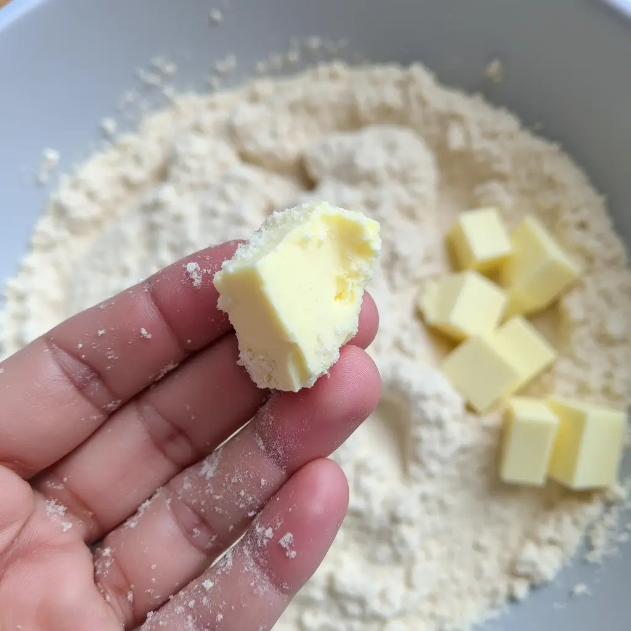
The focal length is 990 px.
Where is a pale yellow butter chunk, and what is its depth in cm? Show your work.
Position in the image: (297, 291)
Opposite edges: (256, 382), (337, 208)
Size in the image = sqrt((337 - 256)^2 + (382 - 208)^2) = 192 px
Real size ≈ 3.6 cm
Depth = focal length * real size / size in the image = 990 * 3.6 / 192 = 18.6 cm
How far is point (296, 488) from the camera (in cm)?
19.5
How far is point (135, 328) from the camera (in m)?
0.204
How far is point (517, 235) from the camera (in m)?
0.259
